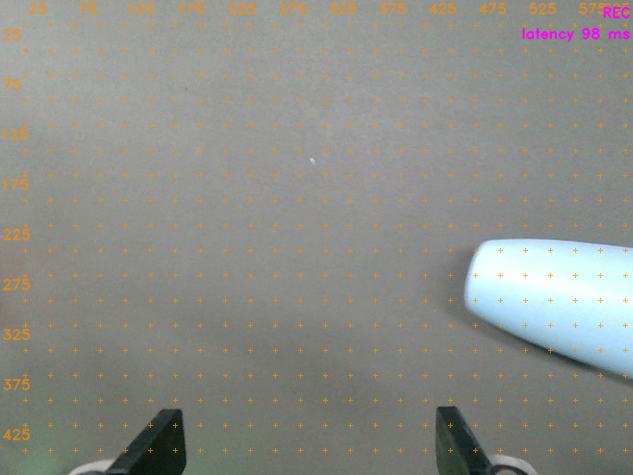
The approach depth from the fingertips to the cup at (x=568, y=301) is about 0.09 m.
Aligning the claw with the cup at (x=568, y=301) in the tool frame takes 0.14 m right and 0.04 m up.
